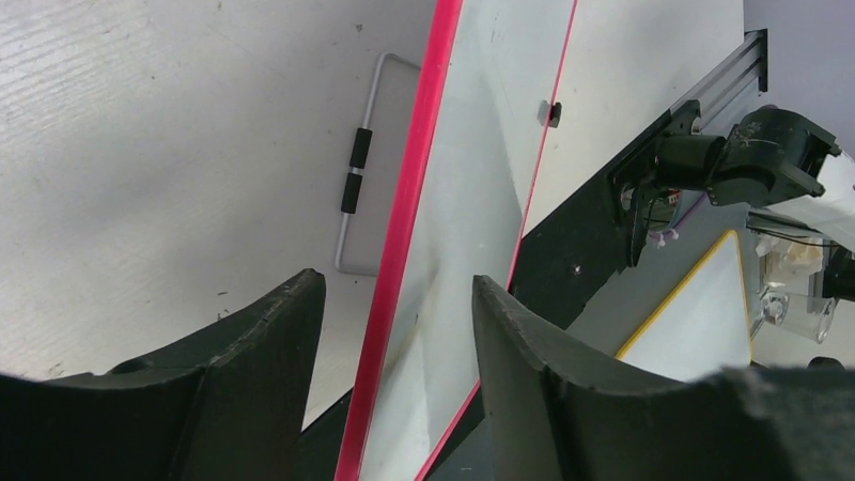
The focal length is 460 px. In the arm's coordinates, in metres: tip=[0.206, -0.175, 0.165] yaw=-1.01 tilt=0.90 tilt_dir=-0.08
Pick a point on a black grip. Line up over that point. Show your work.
Black grip: at (355, 179)
Spot straight below the gripper: (244, 213)
Error right in the picture ≈ 0.074 m
Error up in the picture ≈ 0.016 m
Picture right, in the arm's axes = (cos(yaw), sin(yaw)) = (cos(-1.01), sin(-1.01)) = (0.532, -0.847)
Picture up, in the arm's axes = (-sin(yaw), cos(yaw)) = (0.847, 0.532)
Move = error right · picture right + error up · picture up = 0.074 · (0.532, -0.847) + 0.016 · (0.847, 0.532) = (0.053, -0.054) m
New position = tip + move = (0.206, -0.175) + (0.053, -0.054) = (0.259, -0.229) m
Distance to move = √(0.053² + (-0.054)²) = 0.076 m
Lined up before the move (within 0.02 m)? 0.076 ≥ 0.02, so no
